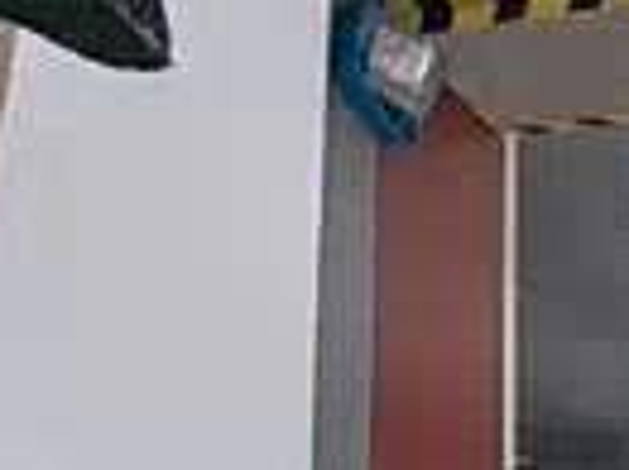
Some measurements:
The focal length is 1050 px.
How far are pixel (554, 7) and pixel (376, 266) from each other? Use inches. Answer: 28.8in
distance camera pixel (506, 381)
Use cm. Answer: 314.1cm
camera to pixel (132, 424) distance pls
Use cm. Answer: 44.0cm
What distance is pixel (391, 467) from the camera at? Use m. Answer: 2.422m
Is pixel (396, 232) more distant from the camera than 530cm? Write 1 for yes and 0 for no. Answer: 0
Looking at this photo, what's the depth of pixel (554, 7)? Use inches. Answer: 94.5in
